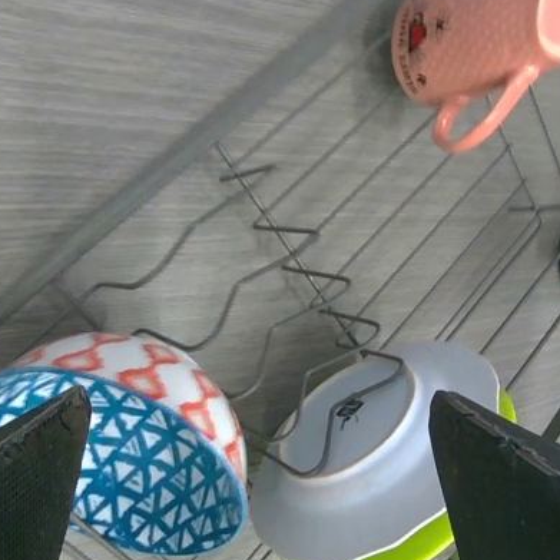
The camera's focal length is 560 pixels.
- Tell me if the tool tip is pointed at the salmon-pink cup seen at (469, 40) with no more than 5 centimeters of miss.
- No.
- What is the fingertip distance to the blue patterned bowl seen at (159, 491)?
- 13.7 centimeters.
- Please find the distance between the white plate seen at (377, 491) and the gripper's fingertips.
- 12.0 centimeters.
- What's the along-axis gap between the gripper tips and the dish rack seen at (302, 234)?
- 18.8 centimeters.
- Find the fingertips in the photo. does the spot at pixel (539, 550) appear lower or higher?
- Lower.
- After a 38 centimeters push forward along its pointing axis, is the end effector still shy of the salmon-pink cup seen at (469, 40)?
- No.
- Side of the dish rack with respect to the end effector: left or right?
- Right.
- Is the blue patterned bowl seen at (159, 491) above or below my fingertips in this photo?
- Below.
